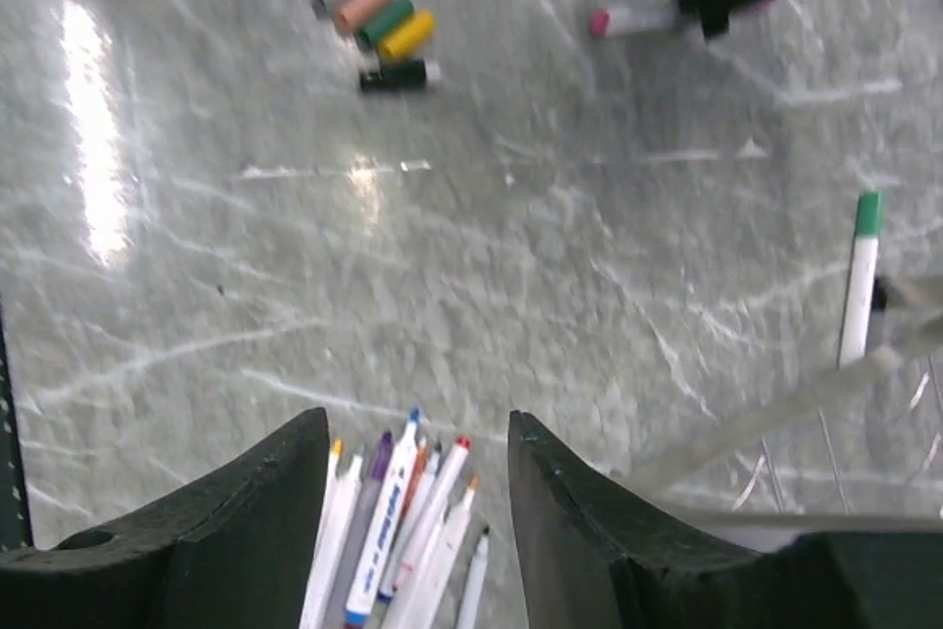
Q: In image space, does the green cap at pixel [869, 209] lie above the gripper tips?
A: Yes
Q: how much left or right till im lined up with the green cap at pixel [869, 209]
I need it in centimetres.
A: 28.0 cm to the right
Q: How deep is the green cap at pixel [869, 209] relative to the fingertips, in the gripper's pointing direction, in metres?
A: About 0.247 m
